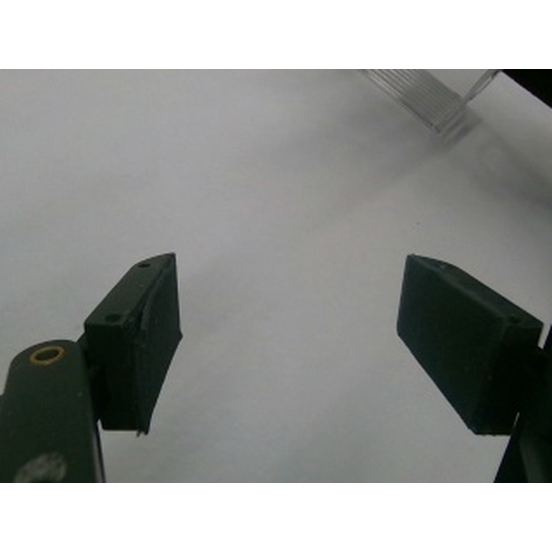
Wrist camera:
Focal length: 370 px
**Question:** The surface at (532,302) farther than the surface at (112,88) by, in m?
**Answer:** 0.047 m

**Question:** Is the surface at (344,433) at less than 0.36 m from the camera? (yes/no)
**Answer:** Yes

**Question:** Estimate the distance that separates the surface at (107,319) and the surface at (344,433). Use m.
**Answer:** 0.138 m

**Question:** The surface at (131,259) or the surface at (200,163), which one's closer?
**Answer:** The surface at (131,259)

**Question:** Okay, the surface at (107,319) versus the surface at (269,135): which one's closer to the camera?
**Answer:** The surface at (107,319)

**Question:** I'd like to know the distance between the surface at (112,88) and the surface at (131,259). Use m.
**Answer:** 0.128 m

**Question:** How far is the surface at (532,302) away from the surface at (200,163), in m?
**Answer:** 0.249 m

